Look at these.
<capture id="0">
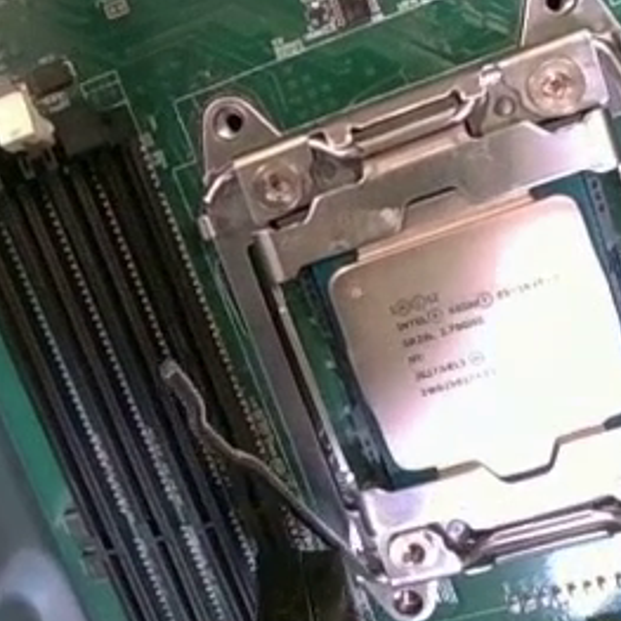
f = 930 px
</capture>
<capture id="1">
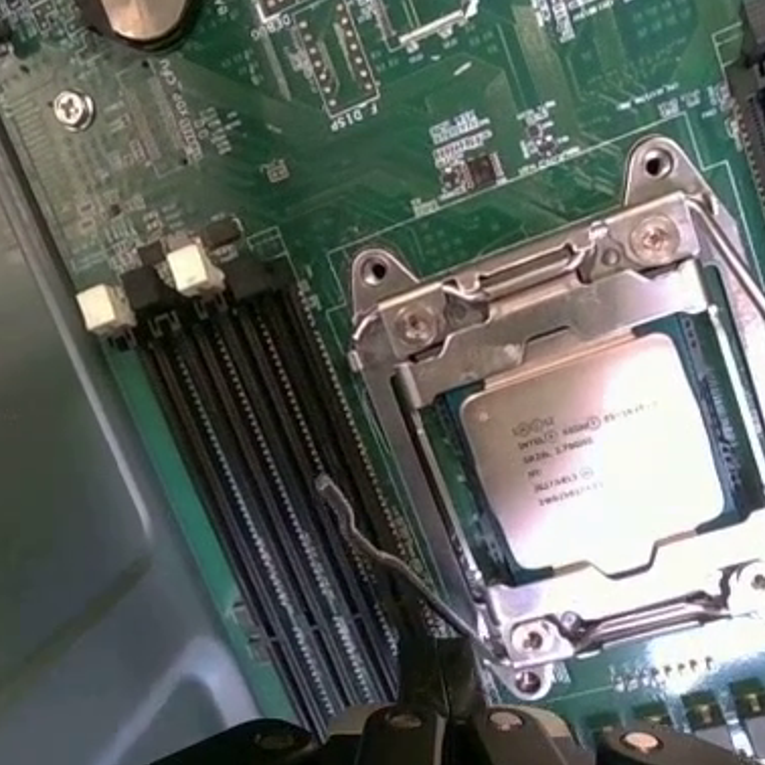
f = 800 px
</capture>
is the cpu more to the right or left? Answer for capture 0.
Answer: right
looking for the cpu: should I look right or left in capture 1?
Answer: right
